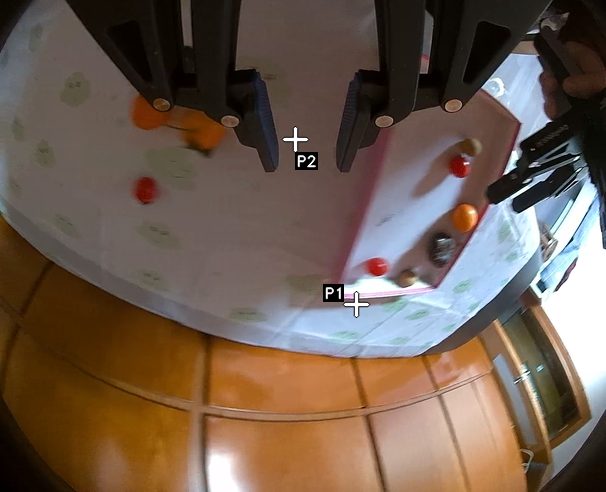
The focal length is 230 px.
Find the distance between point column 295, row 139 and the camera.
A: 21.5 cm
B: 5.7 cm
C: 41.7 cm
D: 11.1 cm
A

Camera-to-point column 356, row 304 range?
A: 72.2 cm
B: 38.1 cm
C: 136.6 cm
B

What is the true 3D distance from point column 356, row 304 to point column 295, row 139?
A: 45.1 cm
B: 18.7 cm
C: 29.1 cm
C

